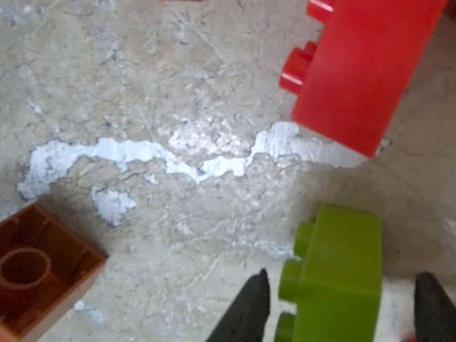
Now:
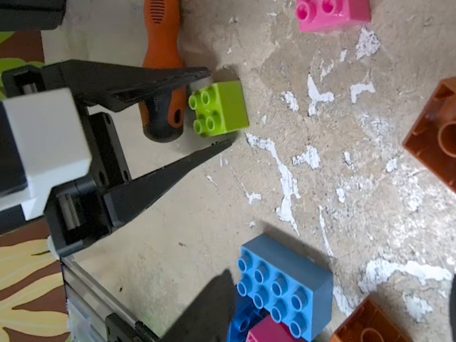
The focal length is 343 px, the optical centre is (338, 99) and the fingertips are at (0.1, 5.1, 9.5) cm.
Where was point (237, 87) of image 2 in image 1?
out of view
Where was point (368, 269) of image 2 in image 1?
[34, 162]
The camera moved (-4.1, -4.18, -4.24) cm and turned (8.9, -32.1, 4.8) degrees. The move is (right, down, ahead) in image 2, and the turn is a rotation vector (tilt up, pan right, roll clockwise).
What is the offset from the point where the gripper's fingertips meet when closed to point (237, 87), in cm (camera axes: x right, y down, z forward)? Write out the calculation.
Match in image 1: out of view, so can't triangulate
Estimated depth ≈ 23.6 cm
Right of the camera = (x - centre x) * depth / focal length = (237 - 338) * 23.6 / 343 = -6.9 cm
Down from the camera = (y - centre y) * depth / focal length = (87 - 99) * 23.6 / 343 = -0.8 cm
From the fingertips = (right, down, depth) - fingertips = (-6.9, -0.8, 23.6) - (0.1, 5.1, 9.5) = (-7.0, -5.9, 14.1) cm
Between the fingers? no
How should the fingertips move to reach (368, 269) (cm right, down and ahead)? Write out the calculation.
Match in image 1: (34, 162)
Lens distortion: small
Corrected for the turn = (34, 162) rotated by (-8.9, 32.1, -4.8) degrees = (282, 211)
Parallax in x = 282 - 368 = -86 px
Pixels from centre = 282 - 338 = -56 px
Depth = (focal length * move right - pixels from centre * move ahead) / parallax = (343 * (-4.1) - (-56) * (-4.24)) / (-86) = (-1406.3 - 237.44) / (-86) = -1643.74 / (-86) = 19.1 cm
Right of the camera ≈ 1.7 cm
Down from the camera ≈ 8.9 cm
From the fingertips = (right, down, depth) - fingertips = (1.7, 8.9, 19.1) - (0.1, 5.1, 9.5) = (1.6, 3.8, 9.6) cm
Between the fingers? no
